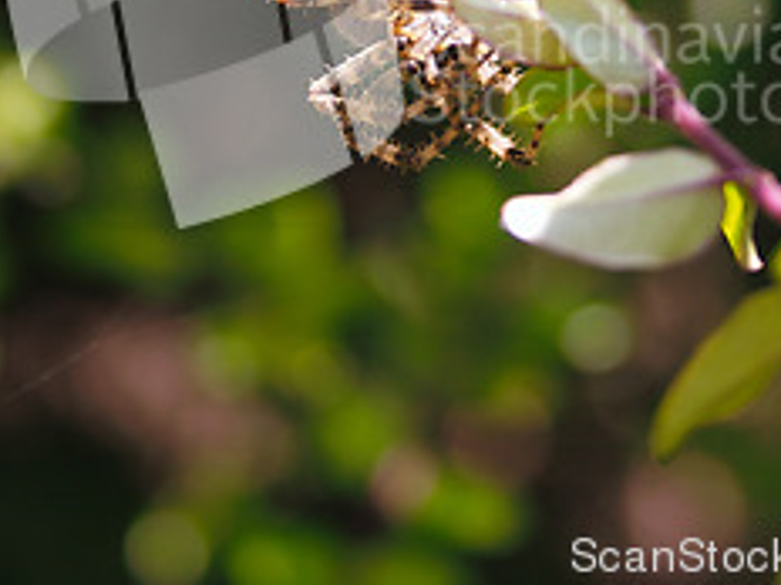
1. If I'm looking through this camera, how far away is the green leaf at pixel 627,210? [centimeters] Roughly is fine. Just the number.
14
